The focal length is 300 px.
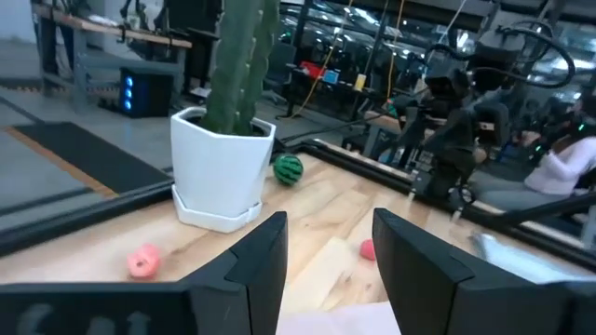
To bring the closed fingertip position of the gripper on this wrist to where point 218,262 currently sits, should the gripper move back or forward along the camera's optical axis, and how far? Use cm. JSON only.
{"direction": "back", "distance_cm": 4.2}

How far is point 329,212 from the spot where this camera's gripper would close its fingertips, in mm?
446

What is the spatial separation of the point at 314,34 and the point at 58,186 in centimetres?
382.7

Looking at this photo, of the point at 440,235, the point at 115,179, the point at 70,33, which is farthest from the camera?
the point at 70,33

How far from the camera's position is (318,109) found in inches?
177.61

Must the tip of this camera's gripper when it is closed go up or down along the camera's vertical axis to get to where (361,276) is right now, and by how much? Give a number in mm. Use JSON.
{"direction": "down", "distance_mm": 125}

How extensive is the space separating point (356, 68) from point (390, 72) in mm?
539

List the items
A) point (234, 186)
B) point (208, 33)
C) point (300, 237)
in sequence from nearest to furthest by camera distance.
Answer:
point (234, 186) < point (300, 237) < point (208, 33)

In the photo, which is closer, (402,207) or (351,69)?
(402,207)

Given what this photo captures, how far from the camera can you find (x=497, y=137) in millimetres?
442

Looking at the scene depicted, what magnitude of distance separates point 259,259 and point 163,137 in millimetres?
2974

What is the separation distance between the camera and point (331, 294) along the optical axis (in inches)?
14.15

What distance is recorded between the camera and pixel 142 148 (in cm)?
240.9

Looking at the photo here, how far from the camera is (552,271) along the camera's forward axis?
523 millimetres

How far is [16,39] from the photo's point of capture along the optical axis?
11.336ft

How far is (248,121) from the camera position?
16.05 inches

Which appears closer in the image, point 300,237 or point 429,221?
point 300,237

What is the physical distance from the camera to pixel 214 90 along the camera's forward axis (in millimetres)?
385

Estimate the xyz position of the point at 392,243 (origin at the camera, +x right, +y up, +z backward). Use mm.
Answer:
(26, -21, -87)

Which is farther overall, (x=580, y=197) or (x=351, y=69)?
(x=351, y=69)

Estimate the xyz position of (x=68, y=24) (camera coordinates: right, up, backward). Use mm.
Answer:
(-2007, 1257, -2568)

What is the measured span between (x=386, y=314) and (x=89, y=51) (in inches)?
143.34

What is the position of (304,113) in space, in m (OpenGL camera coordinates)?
(0.057, 0.875, -4.614)

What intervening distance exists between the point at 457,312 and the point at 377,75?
4.243 metres

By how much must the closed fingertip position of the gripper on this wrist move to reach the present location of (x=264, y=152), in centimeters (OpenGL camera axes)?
(-5.8, 4.2, -28.0)

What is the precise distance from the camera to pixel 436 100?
498mm

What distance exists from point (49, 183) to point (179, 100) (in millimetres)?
2124
